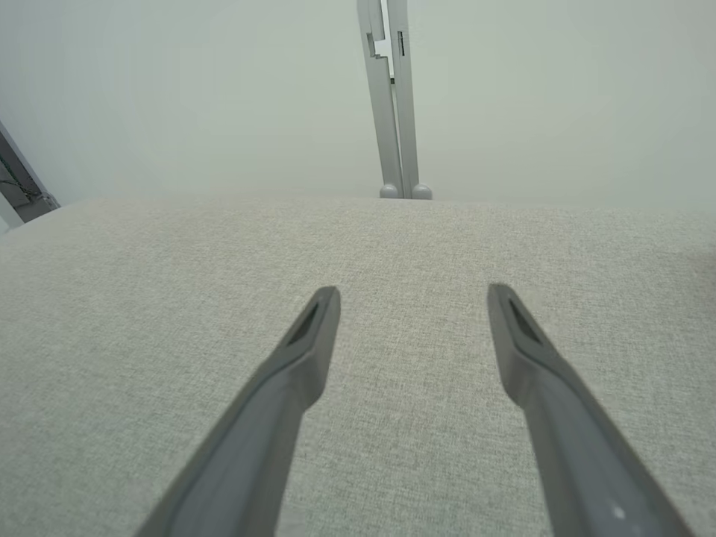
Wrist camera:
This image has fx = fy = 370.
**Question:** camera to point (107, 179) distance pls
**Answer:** 1029 millimetres

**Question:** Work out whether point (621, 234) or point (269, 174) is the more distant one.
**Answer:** Point (269, 174)

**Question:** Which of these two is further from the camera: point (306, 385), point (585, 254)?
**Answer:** Point (585, 254)

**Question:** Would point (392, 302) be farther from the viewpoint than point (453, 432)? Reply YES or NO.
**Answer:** YES

